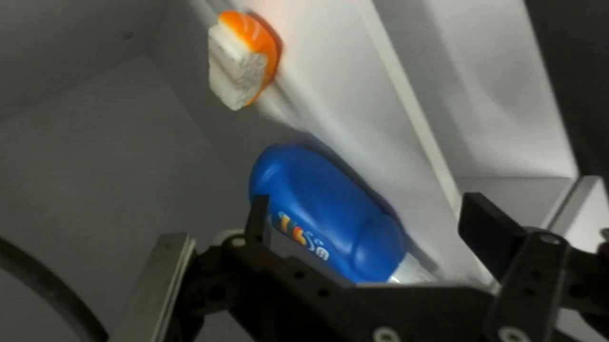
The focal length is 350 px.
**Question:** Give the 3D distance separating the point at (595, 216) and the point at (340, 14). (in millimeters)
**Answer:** 206

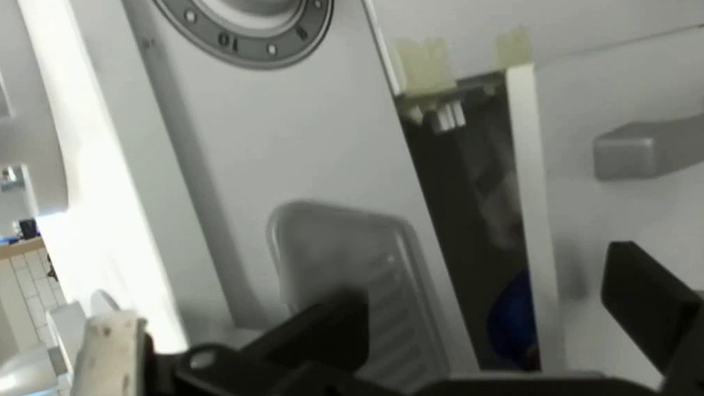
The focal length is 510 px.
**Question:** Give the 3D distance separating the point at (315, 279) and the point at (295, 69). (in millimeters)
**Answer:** 60

